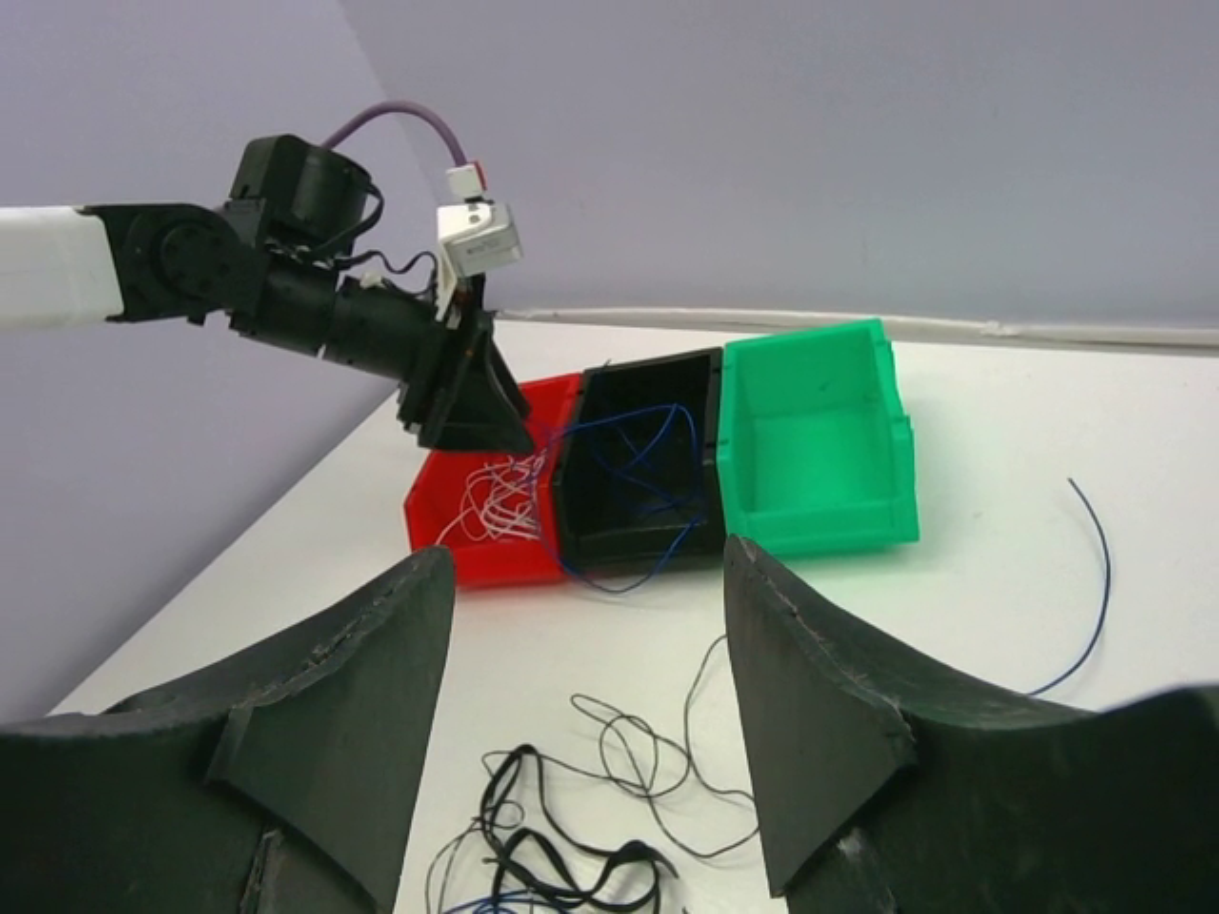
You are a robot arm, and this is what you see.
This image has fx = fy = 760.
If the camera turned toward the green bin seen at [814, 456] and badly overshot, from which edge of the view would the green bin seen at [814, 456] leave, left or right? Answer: Left.
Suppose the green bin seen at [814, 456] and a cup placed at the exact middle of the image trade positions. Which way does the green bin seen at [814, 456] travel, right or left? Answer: Left.
